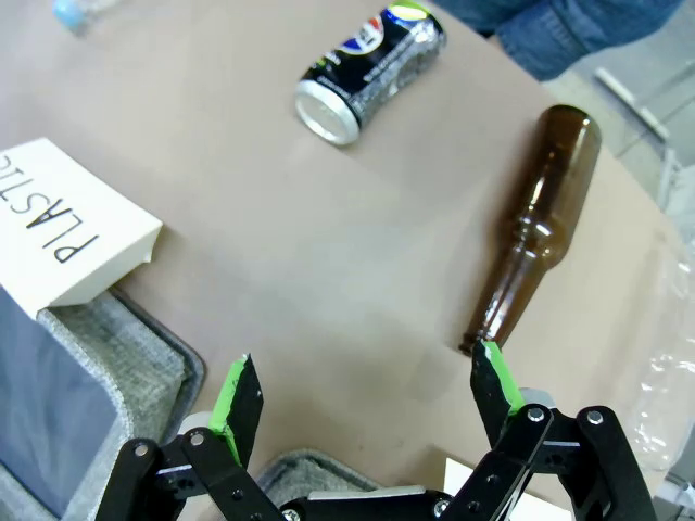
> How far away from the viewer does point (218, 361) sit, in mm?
239 mm
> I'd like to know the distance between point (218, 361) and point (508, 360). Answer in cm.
20 cm
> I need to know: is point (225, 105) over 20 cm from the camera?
Yes
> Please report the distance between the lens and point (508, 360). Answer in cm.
26 cm
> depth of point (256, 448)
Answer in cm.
24 cm
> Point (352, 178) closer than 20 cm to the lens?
No
